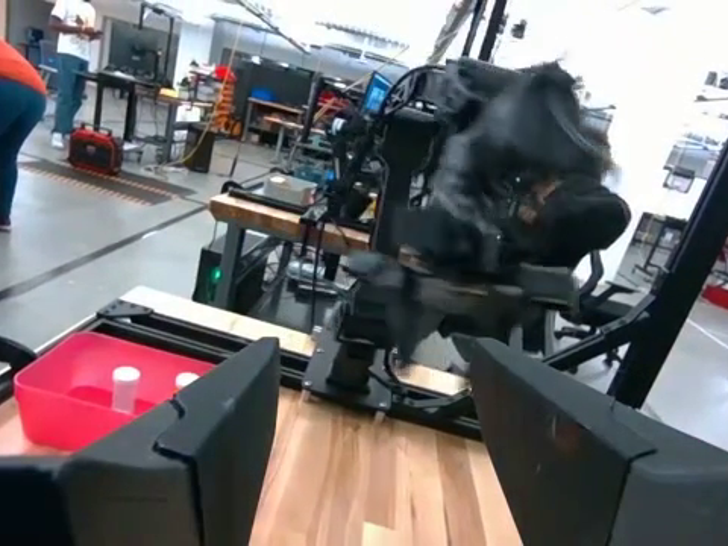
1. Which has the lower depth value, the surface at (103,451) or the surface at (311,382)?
The surface at (103,451).
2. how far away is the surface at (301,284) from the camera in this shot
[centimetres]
298.5 centimetres.
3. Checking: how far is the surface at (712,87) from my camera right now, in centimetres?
405.5 centimetres.
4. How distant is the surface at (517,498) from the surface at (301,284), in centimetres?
292.8 centimetres.
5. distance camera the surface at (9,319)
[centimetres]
216.0 centimetres.
